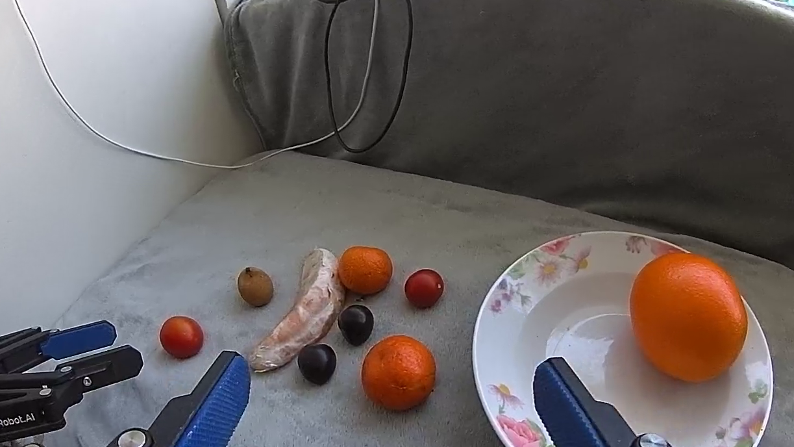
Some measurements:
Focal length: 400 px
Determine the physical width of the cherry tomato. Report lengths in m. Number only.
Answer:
0.027
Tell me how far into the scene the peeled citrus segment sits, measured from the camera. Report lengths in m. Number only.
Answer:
0.251
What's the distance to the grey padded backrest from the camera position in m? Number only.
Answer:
0.265
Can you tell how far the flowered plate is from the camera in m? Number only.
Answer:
0.226
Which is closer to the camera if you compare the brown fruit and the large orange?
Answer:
large orange
